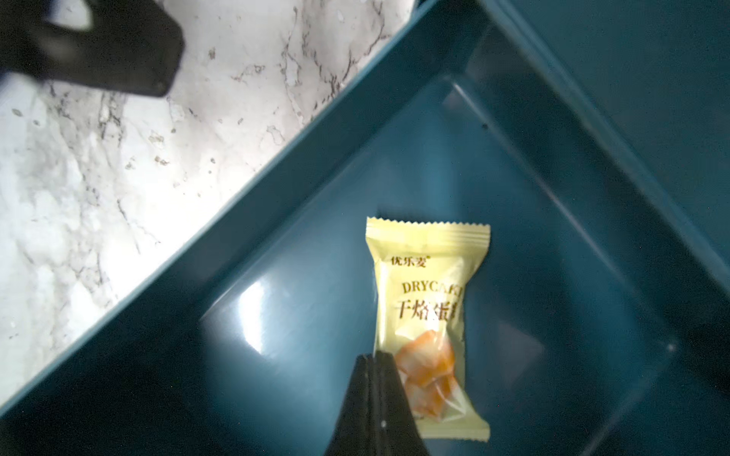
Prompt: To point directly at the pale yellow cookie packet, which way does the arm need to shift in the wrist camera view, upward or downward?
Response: up

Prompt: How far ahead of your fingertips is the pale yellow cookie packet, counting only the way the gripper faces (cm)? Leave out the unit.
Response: 2.9

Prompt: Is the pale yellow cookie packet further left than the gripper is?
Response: no

